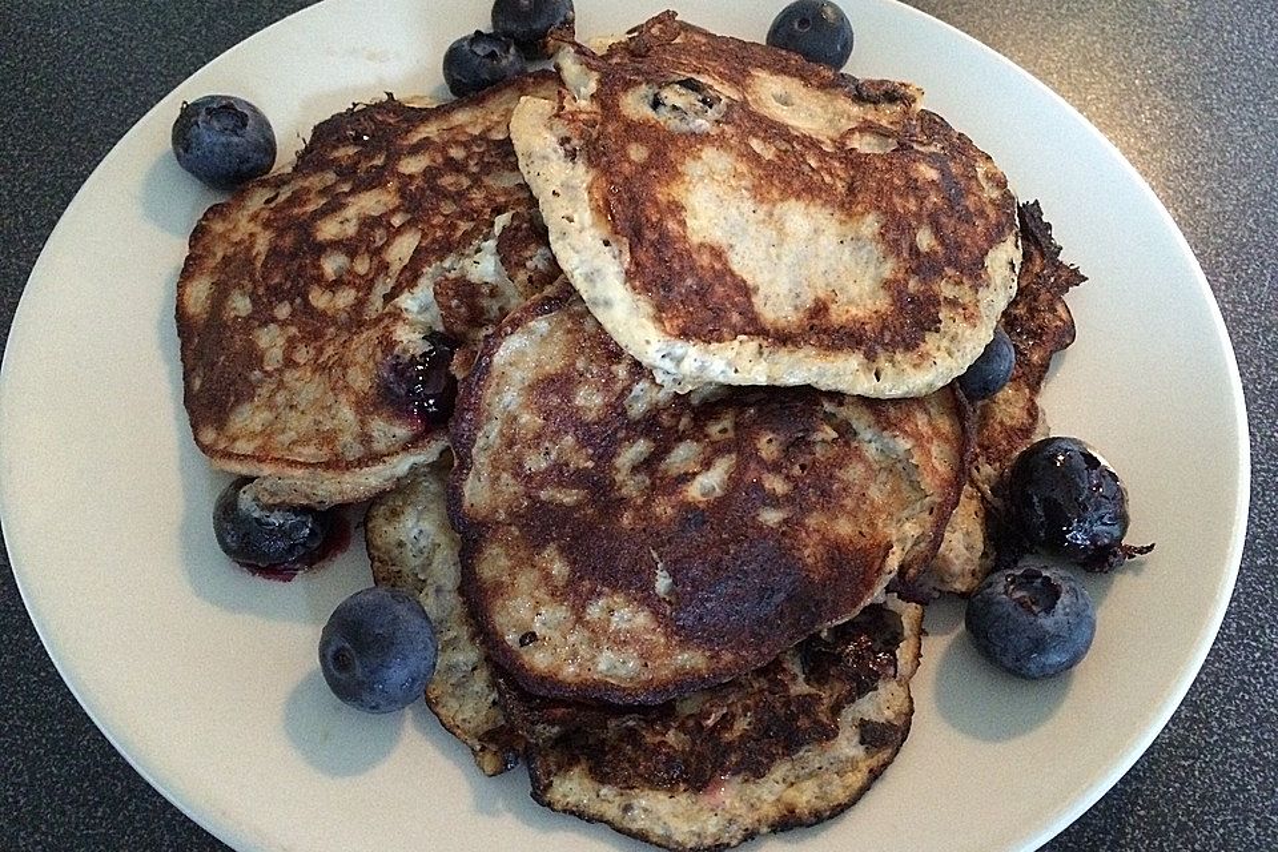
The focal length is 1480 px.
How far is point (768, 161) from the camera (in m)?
0.22
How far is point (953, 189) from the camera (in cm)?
23.7
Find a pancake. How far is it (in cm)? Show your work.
Position in the image: (676, 509)
Edges: (449, 509), (948, 513)
Apparent size = sqrt((948 - 449)**2 + (513 - 509)**2) = 499 px
Real size ~ 7.2 cm
Depth = focal length * real size / apparent size = 1480 * 7.2 / 499 = 21.4 cm
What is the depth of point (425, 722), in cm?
21.8
